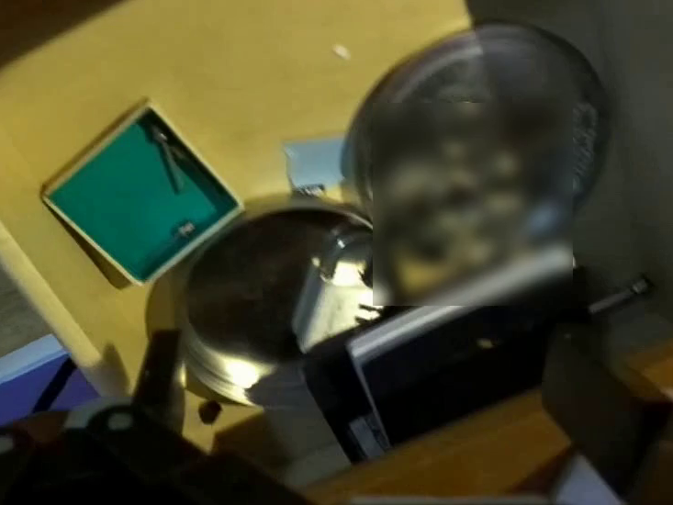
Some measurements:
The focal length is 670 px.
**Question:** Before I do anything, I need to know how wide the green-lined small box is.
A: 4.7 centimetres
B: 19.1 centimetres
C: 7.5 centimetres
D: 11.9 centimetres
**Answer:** C: 7.5 centimetres

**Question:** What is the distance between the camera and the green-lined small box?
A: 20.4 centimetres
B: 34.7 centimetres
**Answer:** B: 34.7 centimetres

